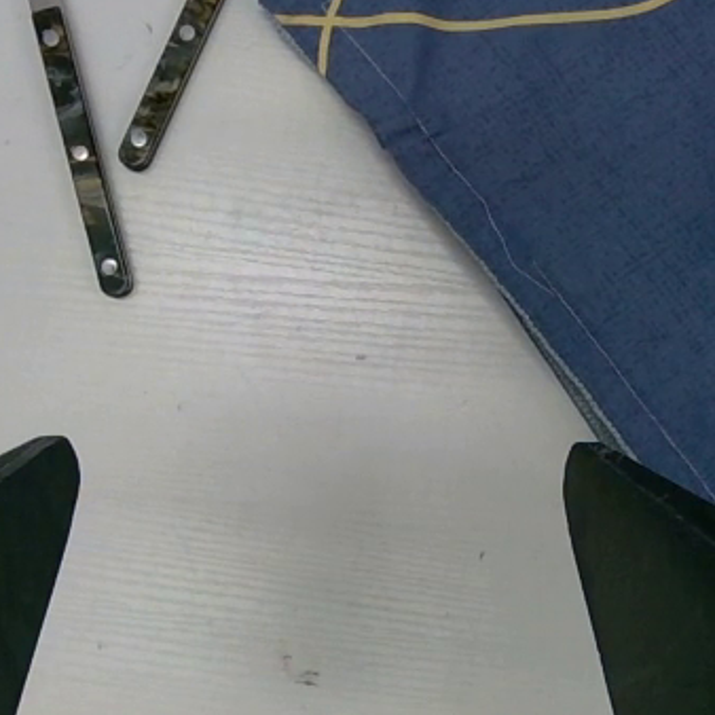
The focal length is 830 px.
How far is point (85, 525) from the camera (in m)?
0.330
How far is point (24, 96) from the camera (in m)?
0.330
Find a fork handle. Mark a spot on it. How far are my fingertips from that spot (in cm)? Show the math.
Where the fingertips would meet: pixel (320, 457), depth ≈ 14.9 cm
Fork handle: pixel (51, 30), depth ≈ 32.1 cm
Ahead = object depth − fingertip depth = 32.1 − 14.9 = 17.2 cm
Right of the fingertips ≈ -11.2 cm
Down from the fingertips ≈ -14.7 cm
Total distance = √(ahead² + right² + down²) = √(17.2² + (-11.2)² + (-14.7)²) = 25.2 cm
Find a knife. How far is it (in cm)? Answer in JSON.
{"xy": [174, 64], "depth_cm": 32.4}
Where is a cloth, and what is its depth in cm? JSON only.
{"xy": [578, 32], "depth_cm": 32.7}
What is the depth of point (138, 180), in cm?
33.0
